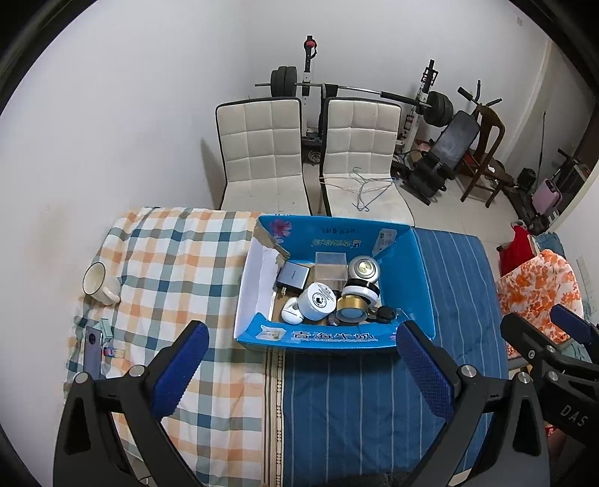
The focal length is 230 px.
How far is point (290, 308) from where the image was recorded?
0.45 meters

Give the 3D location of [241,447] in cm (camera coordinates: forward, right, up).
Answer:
(32.0, -11.6, -37.6)

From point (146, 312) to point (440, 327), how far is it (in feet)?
2.33

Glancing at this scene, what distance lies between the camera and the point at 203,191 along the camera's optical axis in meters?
1.20

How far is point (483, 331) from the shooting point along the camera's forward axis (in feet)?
1.45

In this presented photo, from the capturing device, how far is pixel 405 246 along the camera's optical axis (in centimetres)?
46.7

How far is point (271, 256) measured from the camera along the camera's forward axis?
0.51 meters

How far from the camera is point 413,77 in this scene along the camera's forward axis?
4.855 feet

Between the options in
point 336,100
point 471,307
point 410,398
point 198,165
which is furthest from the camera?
point 198,165

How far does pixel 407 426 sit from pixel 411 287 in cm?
30.5

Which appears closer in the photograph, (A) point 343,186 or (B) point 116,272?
(B) point 116,272

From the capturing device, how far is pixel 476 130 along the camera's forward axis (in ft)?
4.39

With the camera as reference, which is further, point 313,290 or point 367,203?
point 367,203

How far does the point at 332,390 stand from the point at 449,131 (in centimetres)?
206.8

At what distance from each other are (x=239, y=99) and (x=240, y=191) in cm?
88.0

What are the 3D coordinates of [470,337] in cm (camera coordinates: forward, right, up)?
(43.8, 42.8, -20.9)

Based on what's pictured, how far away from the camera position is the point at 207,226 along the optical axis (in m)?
0.59
